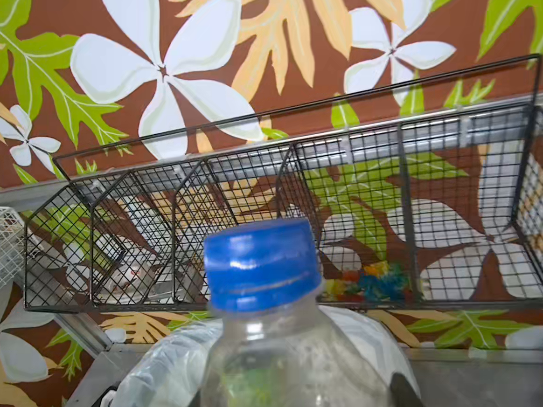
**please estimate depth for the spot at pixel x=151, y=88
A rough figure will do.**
0.38 metres

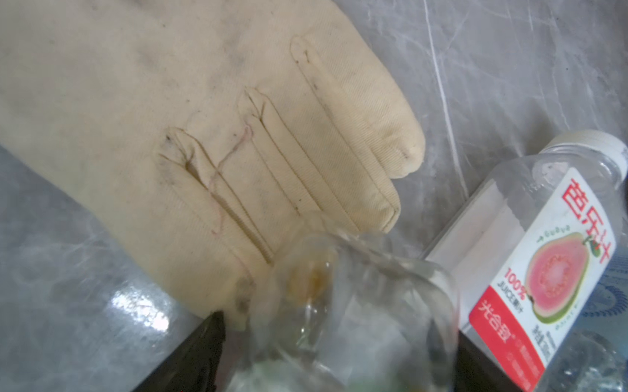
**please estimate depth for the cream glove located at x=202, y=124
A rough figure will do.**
0.10 metres

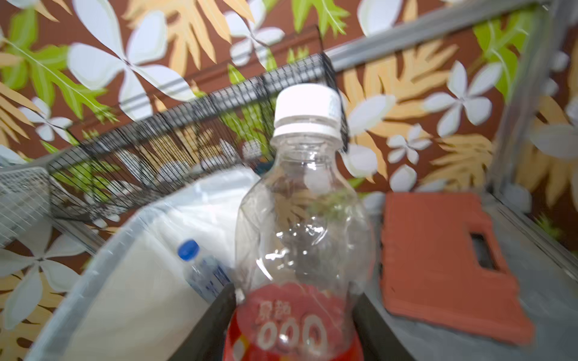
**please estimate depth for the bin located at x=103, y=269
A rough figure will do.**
0.27 metres

